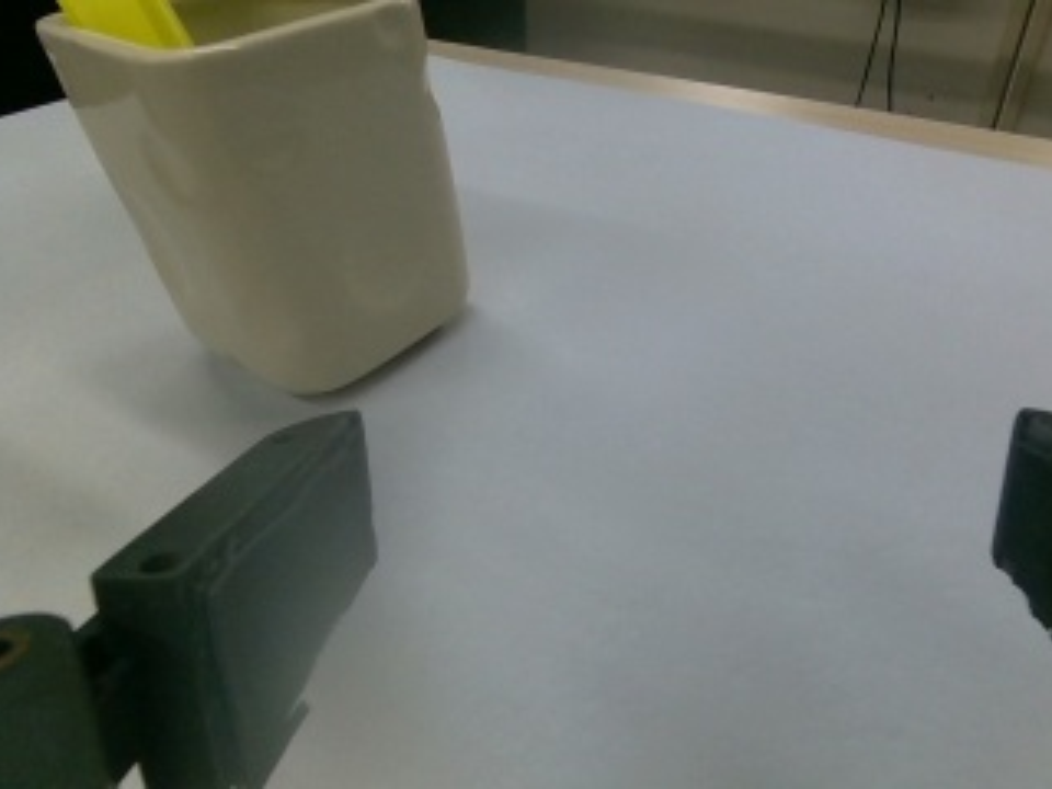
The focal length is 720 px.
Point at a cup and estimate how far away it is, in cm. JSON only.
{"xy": [264, 129], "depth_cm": 17.5}
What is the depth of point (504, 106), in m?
0.438
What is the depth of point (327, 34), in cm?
17.8
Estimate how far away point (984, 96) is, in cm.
131.8
